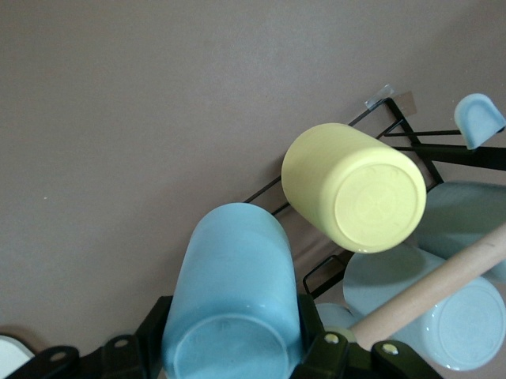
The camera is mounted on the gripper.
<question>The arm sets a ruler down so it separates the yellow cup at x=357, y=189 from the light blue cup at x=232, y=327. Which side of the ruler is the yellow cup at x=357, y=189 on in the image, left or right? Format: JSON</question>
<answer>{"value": "right"}</answer>
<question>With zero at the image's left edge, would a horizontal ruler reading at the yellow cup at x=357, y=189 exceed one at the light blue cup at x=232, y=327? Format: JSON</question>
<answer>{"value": "yes"}</answer>
